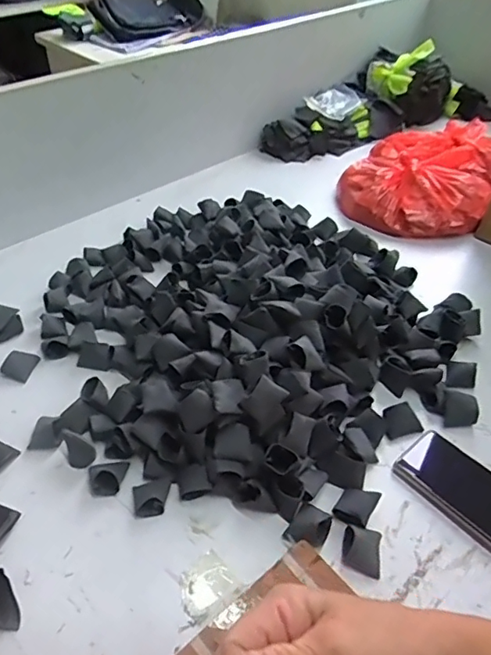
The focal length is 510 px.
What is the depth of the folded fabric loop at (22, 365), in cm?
66.9
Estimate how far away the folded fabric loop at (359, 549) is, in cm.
49.1
